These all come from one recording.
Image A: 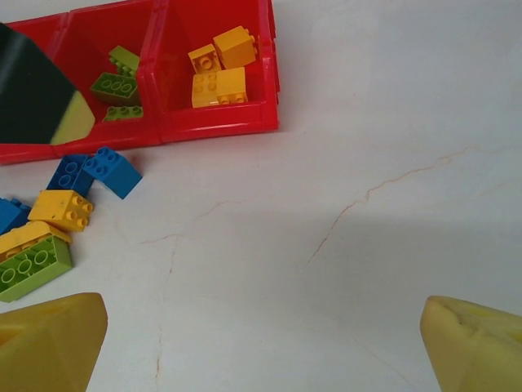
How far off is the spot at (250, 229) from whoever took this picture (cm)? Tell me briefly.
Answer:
Maybe 30 centimeters.
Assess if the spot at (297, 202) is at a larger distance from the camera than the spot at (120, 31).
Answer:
no
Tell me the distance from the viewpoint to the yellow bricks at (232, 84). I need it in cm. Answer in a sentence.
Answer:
The yellow bricks at (232, 84) sit about 34 centimeters away.
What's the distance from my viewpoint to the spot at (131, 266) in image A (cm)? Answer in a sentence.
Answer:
The spot at (131, 266) in image A sits about 30 centimeters away.
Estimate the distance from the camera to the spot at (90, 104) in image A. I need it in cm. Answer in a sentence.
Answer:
Its depth is about 39 centimeters.
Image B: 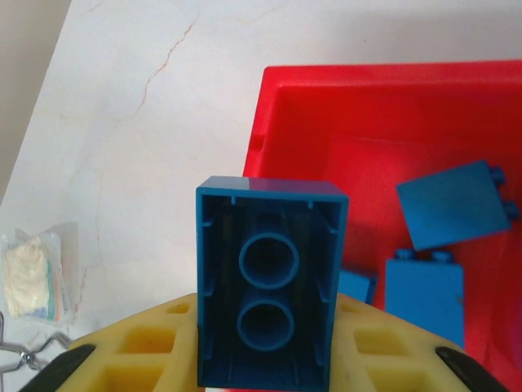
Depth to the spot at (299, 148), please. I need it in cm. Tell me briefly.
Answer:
Depth: 16 centimeters.
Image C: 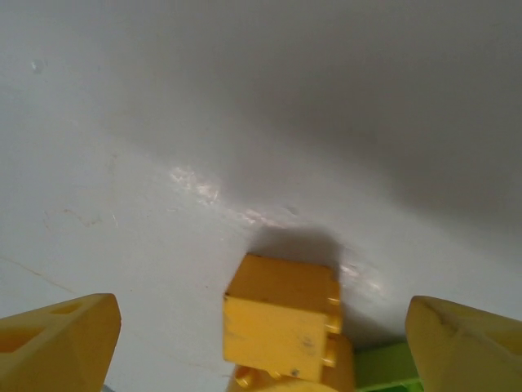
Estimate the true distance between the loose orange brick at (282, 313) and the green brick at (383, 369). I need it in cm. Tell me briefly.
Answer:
~5 centimeters
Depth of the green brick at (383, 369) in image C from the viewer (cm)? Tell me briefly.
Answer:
13 centimeters, roughly.
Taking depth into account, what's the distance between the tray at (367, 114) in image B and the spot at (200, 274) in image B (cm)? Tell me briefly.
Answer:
Best guess: 12 centimeters.
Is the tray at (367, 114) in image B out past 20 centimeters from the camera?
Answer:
no
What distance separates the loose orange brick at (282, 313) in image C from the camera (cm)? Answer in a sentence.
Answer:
I'd estimate 11 centimeters.
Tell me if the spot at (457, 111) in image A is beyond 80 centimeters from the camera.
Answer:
no
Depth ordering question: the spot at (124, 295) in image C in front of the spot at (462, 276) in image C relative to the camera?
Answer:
no
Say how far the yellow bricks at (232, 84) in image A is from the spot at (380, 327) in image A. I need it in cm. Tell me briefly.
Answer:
Around 27 centimeters, point to point.
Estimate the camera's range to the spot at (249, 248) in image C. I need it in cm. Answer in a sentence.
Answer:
I'd estimate 14 centimeters.
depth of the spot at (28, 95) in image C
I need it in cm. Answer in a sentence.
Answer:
I'd estimate 14 centimeters.
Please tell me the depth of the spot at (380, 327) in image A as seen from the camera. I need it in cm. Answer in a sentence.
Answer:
Its depth is about 24 centimeters.
